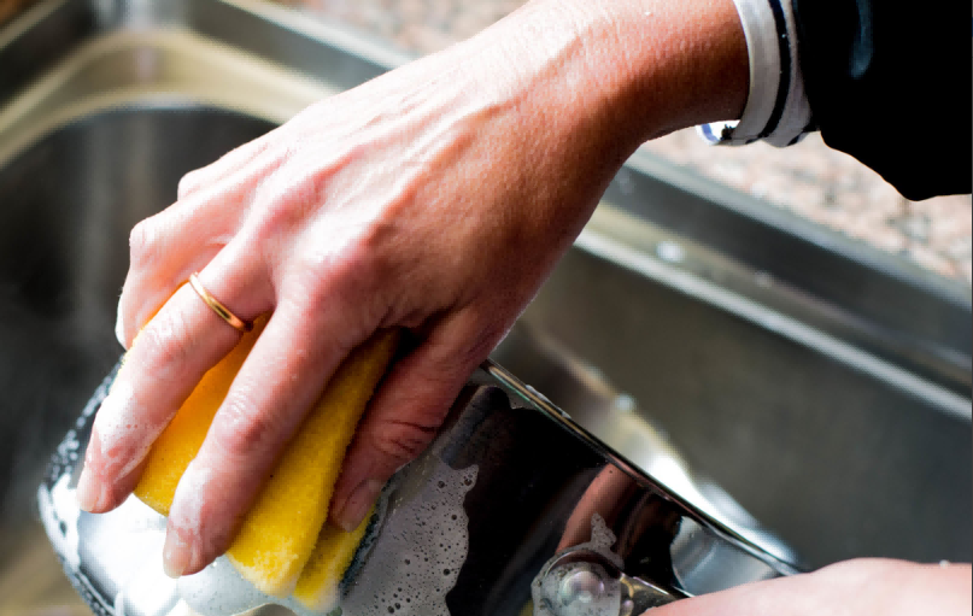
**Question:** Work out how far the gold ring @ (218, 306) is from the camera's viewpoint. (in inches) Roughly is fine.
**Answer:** The camera is 13 inches from the gold ring @ (218, 306).

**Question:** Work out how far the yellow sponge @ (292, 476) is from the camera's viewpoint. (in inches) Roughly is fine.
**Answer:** The camera is 13 inches from the yellow sponge @ (292, 476).

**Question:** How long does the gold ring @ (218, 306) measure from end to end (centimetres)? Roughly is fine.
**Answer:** close to 2 centimetres

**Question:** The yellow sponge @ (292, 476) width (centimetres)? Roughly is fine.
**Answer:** Around 7 centimetres, I'd say.

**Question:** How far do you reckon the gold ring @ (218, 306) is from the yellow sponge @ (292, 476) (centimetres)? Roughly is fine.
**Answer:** Somewhere around 5 centimetres.

